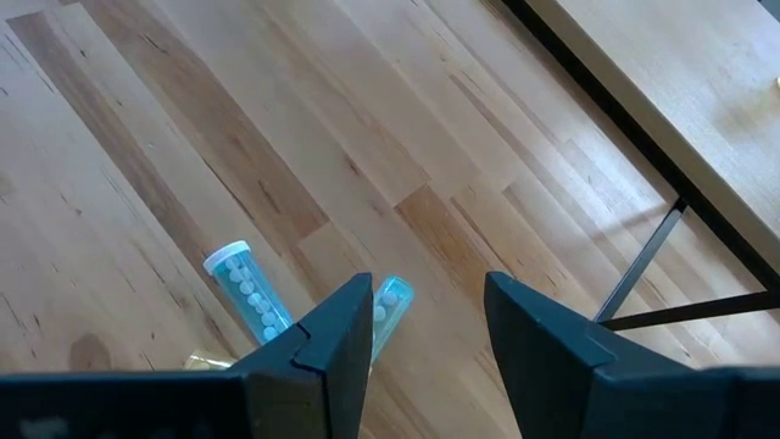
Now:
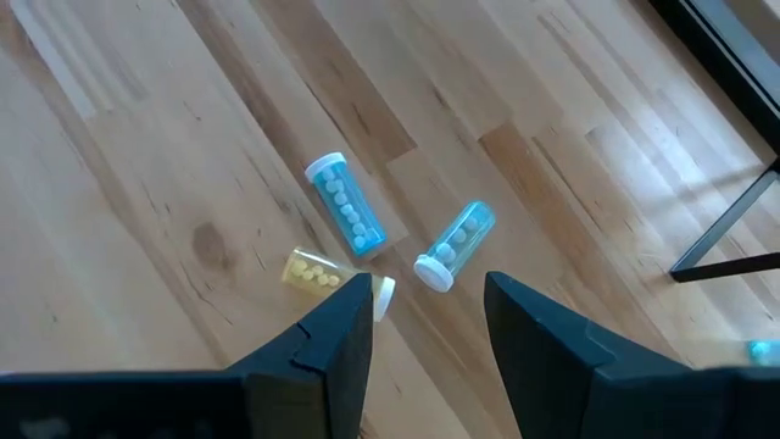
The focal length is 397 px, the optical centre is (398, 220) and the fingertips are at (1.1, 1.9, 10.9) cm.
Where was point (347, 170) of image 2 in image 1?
[252, 258]
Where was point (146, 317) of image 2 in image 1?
out of view
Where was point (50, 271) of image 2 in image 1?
out of view
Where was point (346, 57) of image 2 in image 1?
[251, 132]
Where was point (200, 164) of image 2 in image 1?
[80, 264]
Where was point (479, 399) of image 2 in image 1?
out of view
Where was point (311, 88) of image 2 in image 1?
[213, 168]
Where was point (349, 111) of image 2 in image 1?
[255, 189]
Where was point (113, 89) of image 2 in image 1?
out of view
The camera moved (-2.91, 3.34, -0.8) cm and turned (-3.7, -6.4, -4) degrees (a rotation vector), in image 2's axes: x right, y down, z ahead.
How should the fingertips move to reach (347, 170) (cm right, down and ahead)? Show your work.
Same point in image 1: (252, 258)
Lens distortion: small
Without the rotation = (252, 258) rotated by (3.7, 6.4, 4) degrees = (300, 223)
Disparity in y = 223 − 170 = 53 px
Pixels from centre = 223 − 220 = 3 px
Depth = (focal length × move down − pixels from centre × move ahead) ÷ disparity = (397 × 3.34 − 3 × (-0.8)) ÷ 53 = (1325.98 − (-2.4)) ÷ 53 = 1328.38 ÷ 53 = 25.1 cm
Right of the camera = (x − centre x) × depth ÷ focal length = (347 − 398) × 25.1 ÷ 397 = -3.2 cm
Down from the camera = (y − centre y) × depth ÷ focal length = (170 − 220) × 25.1 ÷ 397 = -3.2 cm
From the fingertips = (right, down, depth) − fingertips = (-3.2, -3.2, 25.1) − (1.1, 1.9, 10.9) = (-4.3, -5.1, 14.2) cm
Would closing now pinch that exact spot? no
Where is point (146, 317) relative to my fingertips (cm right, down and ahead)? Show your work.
Same point in image 1: out of view, so can't triangulate
Depth by eye ≈ 21.3 cm
Right of the camera ≈ -13.7 cm
Down from the camera ≈ 5.3 cm
From the fingertips = (right, down, depth) − fingertips = (-13.7, 5.3, 21.3) − (1.1, 1.9, 10.9) = (-14.8, 3.4, 10.4) cm
Would closing now pinch that exact spot? no
